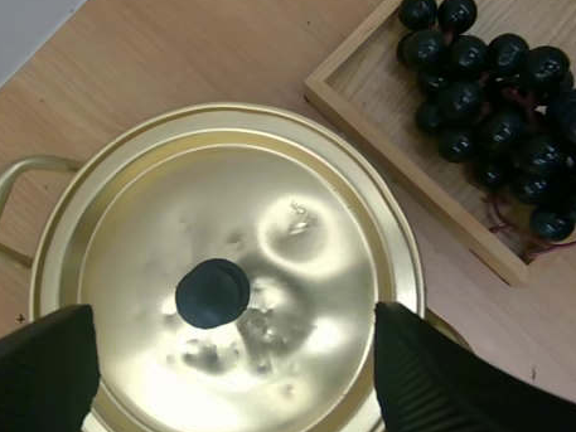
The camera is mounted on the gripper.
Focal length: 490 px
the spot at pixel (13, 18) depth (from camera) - 30.6cm
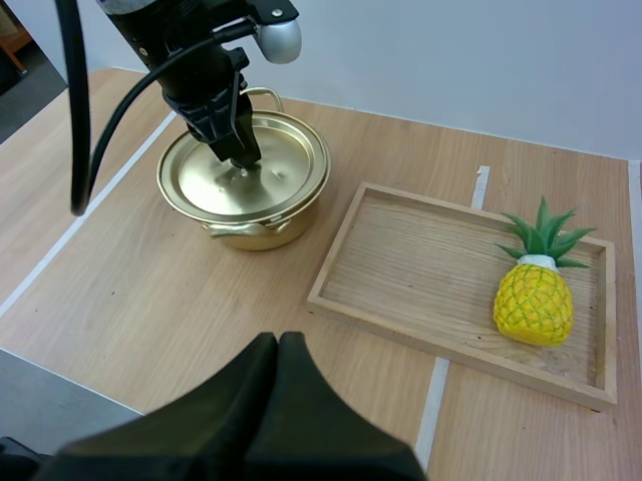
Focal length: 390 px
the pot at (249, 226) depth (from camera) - 33.3cm
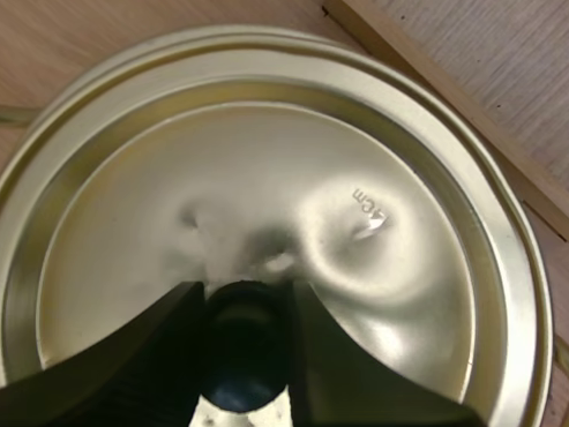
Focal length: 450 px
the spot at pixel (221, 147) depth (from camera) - 13.9cm
